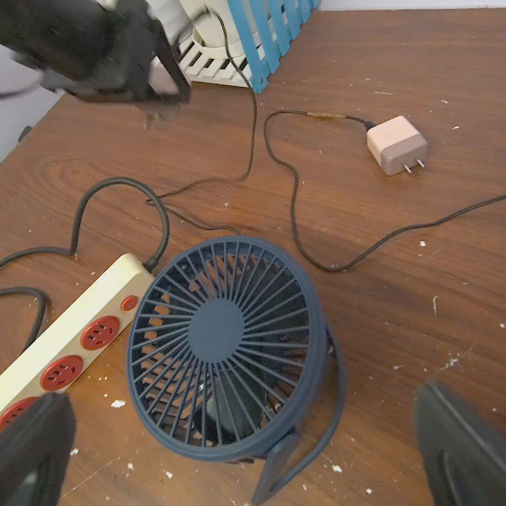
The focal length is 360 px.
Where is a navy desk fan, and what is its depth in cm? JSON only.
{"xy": [224, 329], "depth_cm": 21.6}
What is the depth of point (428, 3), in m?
0.490
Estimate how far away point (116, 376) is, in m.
0.333
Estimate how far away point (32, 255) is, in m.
0.470
